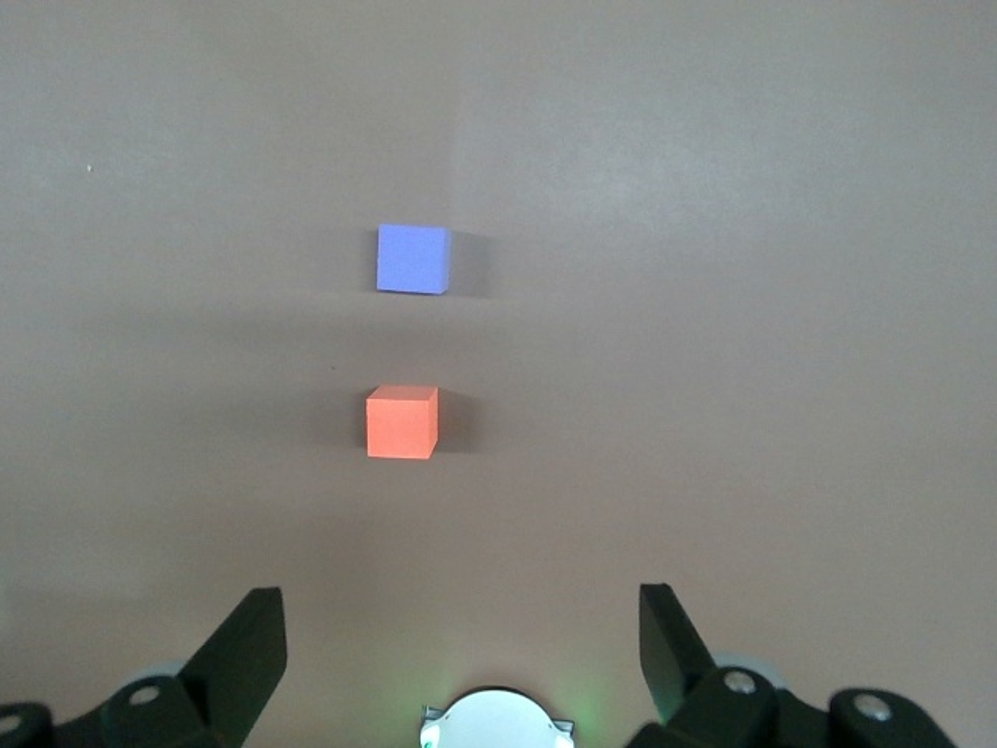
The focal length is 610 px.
how far away is the orange block at column 402, row 413 from the camera in this shot
A. 59 cm
B. 34 cm
Answer: A
How much jaw opening does the blue block at column 413, row 253 require?
A. 7 cm
B. 29 cm
C. 14 cm
Answer: A
will need to grip the orange block at column 402, row 413, how wide is it
A. 4 cm
B. 3 cm
C. 7 cm
D. 11 cm
Answer: C
